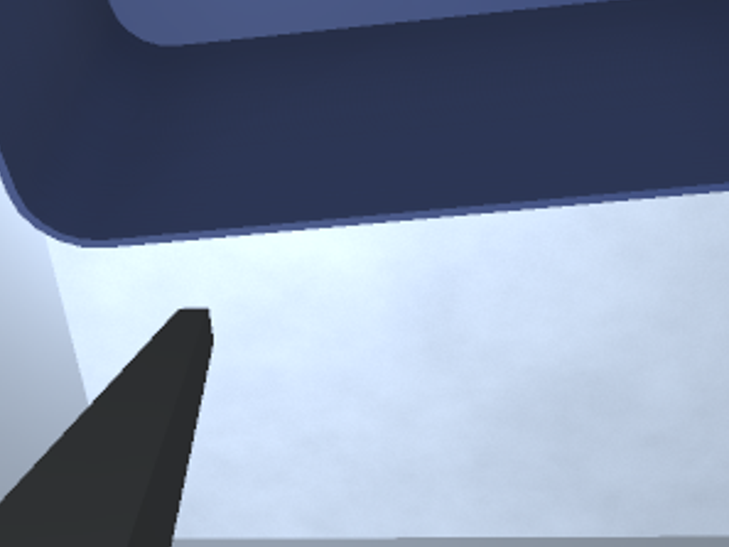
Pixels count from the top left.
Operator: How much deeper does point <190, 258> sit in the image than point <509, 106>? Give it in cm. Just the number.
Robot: 10.2
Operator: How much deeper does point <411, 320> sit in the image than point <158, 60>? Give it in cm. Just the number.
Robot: 7.3
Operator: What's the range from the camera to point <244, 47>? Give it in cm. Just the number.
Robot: 30.4
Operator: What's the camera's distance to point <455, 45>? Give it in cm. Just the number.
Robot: 28.9
